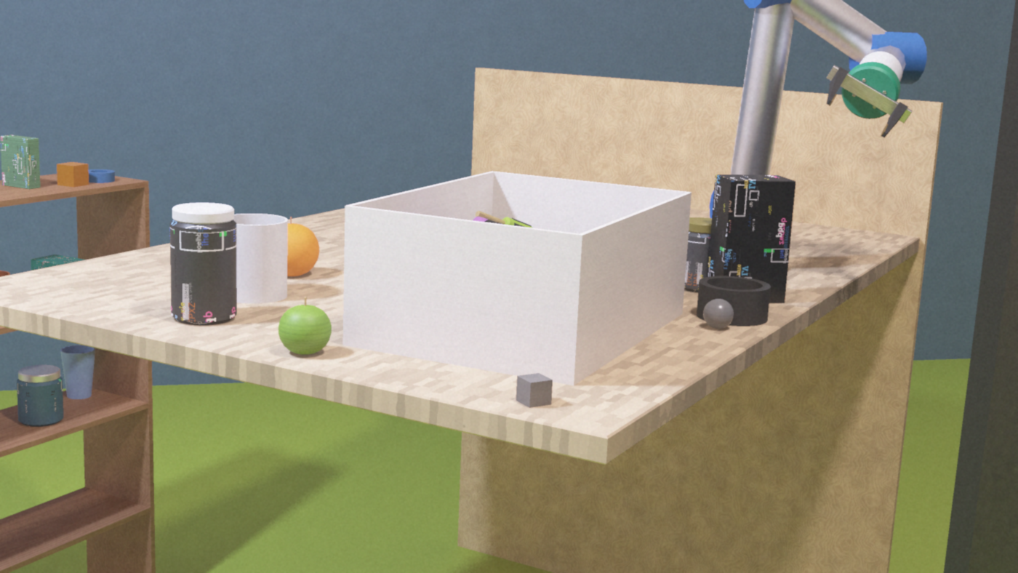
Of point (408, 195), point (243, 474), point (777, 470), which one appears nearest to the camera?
point (408, 195)

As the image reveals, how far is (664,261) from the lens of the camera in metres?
1.686

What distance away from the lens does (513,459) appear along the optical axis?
3.044 metres

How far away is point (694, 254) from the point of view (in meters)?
1.915

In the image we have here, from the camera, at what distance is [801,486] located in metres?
2.706

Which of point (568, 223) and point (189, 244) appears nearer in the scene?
point (189, 244)

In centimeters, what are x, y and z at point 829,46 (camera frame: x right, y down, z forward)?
(115.2, -86.4, 466.2)

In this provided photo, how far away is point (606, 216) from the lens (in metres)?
1.812

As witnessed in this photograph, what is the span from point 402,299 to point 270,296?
1.022 ft

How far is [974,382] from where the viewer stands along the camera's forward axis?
1.085 m

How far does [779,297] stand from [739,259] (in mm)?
87

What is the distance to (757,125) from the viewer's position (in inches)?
80.06

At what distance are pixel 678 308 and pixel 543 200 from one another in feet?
0.819

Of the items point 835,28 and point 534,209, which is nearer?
point 534,209

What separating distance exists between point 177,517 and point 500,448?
2.829ft

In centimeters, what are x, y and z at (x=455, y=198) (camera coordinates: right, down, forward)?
(-7.3, -12.1, 177.3)

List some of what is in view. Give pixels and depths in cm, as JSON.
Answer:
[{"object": "box", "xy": [752, 229], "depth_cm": 184.9}, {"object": "block", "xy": [534, 390], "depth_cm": 135.3}]

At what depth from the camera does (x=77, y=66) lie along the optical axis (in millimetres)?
4030
